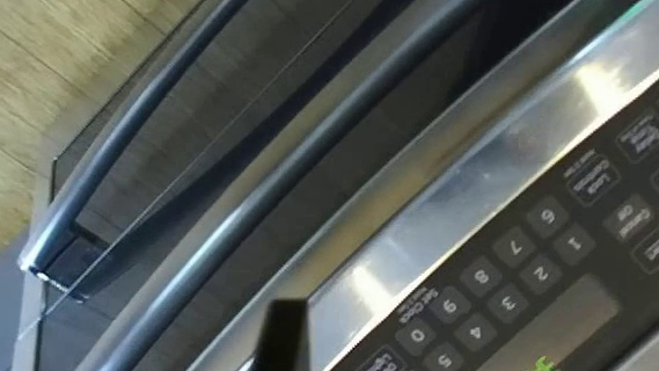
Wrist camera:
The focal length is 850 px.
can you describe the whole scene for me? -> it's a tilted, close-up view of a stainless steel and black oven, with long curved metal handles running diagonally across the photo. a dark panel with number buttons and a display is at the lower right, and a wood-look floor shows at the upper left. a dark, blurry shape pokes in at the bottom edge.
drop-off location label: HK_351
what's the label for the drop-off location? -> it's HK_351
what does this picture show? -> it shows the front of a stainless steel and black oven from an odd angle, with its handles and button panel in view.
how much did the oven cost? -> the photo can't tell us what it cost.
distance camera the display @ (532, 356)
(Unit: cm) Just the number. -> 36.4
